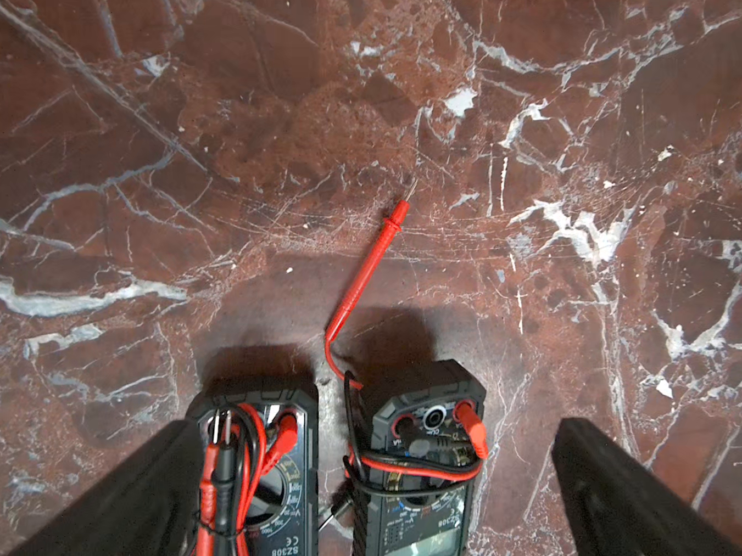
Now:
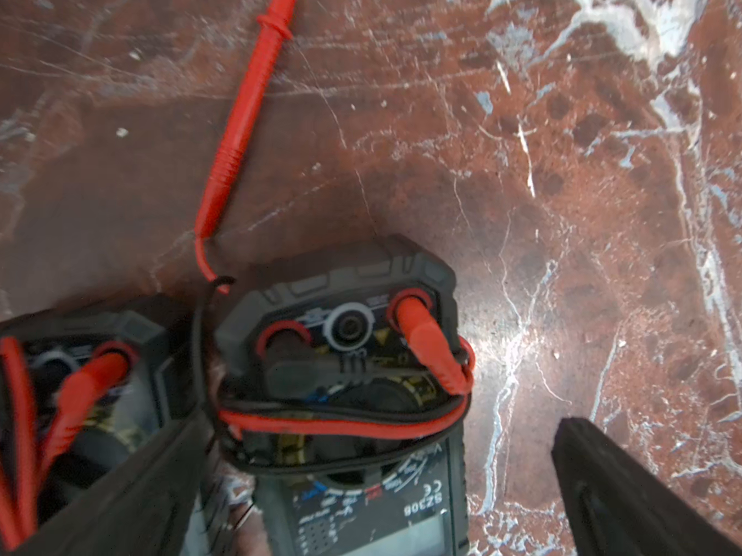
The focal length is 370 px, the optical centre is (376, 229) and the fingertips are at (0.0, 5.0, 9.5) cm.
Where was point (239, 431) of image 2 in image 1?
[365, 468]
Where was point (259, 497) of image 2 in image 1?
[369, 508]
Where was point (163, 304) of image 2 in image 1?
[307, 382]
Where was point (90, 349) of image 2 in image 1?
[276, 412]
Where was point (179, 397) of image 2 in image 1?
[315, 443]
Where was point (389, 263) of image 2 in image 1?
[457, 384]
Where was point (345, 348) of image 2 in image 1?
[430, 428]
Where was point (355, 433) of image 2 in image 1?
[431, 475]
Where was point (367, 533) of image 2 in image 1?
[417, 535]
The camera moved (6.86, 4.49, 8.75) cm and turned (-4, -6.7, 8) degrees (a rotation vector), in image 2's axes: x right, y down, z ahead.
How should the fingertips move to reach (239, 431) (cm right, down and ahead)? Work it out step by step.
In image 1: (365, 468)
Lens distortion: small
Without the rotation = (365, 468) rotated by (4, 6.7, -8) degrees = (438, 431)
Disparity in x = 438 - 239 = 199 px
Pixels from centre = 438 - 376 = 62 px
Depth = (focal length * move right - pixels from centre * move ahead) / disparity = (370 * 6.86 - 62 * 8.75) / 199 = (2538.2 - 542.5) / 199 = 1995.7 / 199 = 10.0 cm
Right of the camera ~ -3.7 cm
Down from the camera ~ 5.1 cm
From the fingertips = (right, down, depth) - fingertips = (-3.7, 5.1, 10.0) - (0.0, 5.0, 9.5) = (-3.7, 0.1, 0.5) cm
Between the fingers? maybe
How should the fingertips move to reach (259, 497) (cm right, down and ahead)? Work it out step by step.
In image 1: (369, 508)
Lens distortion: small
Without the rotation = (369, 508) rotated by (4, 6.7, -8) degrees = (447, 468)
Disparity in x = 447 - 259 = 188 px
Pixels from centre = 447 - 376 = 71 px
Depth = (focal length * move right - pixels from centre * move ahead) / disparity = (370 * 6.86 - 71 * 8.75) / 188 = (2538.2 - 621.25) / 188 = 1916.95 / 188 = 10.2 cm
Right of the camera ~ -3.2 cm
Down from the camera ~ 6.9 cm
From the fingertips = (right, down, depth) - fingertips = (-3.2, 6.9, 10.2) - (0.0, 5.0, 9.5) = (-3.2, 1.9, 0.7) cm
Between the fingers? no
